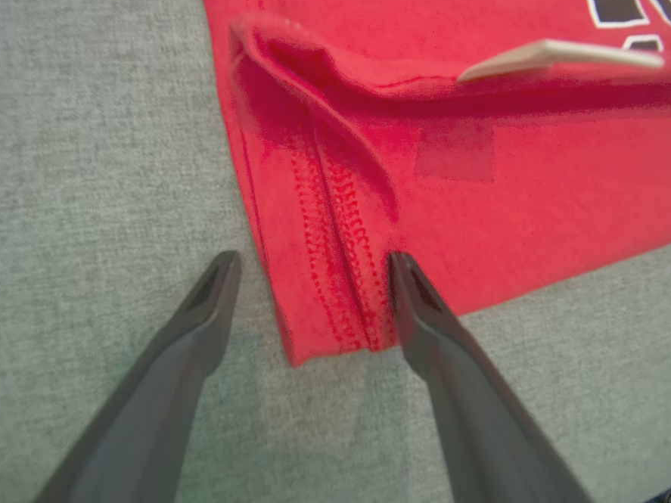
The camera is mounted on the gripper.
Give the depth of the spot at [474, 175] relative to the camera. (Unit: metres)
0.118 metres
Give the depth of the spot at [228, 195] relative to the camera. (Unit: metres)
0.097 metres
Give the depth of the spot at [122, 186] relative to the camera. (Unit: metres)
0.088 metres
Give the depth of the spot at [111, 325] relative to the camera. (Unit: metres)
0.085 metres
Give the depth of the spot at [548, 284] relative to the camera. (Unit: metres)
0.124 metres
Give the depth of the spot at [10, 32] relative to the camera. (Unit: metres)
0.083 metres
